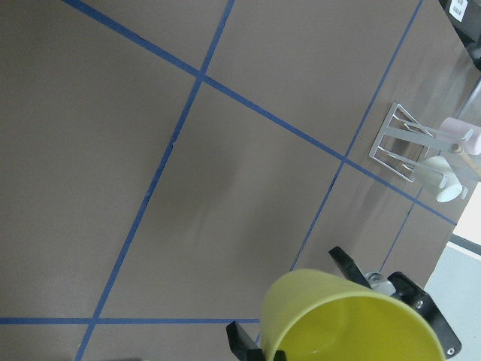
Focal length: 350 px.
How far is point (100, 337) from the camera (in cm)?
53.8
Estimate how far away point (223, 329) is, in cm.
70.4
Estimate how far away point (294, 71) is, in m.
0.586
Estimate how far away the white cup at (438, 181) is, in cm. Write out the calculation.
Physical size: about 9.9 cm
Edges: (424, 160), (450, 199)
Apparent size = sqrt((450 - 424)^2 + (199 - 160)^2) = 47 px
Distance from the camera = focal length * physical size / apparent size = 350 * 9.9 / 47 = 73.7 cm
